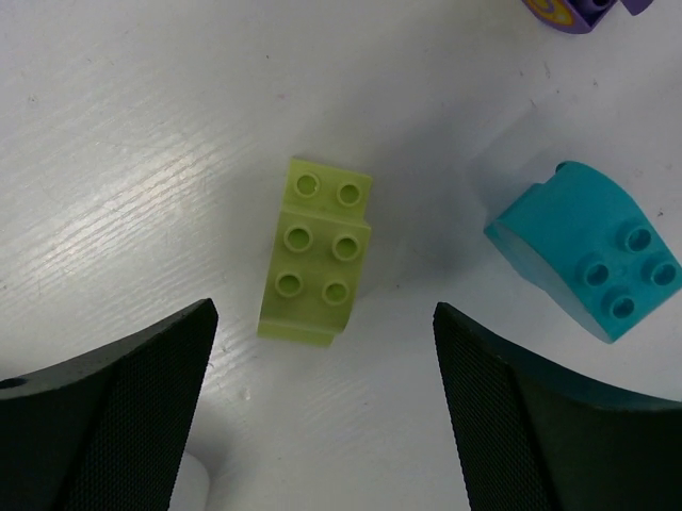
**Question:** In 'from the camera, the lime-green lego at column 317, row 252 is on the ___ of the teal lego at column 591, row 250', which option is correct, right or left?
**Answer:** left

**Question:** Which side of the lime-green lego at column 317, row 252, left or right from the camera's view, can a gripper come in from sideways with no risk of bumping the teal lego at column 591, row 250?
**Answer:** left

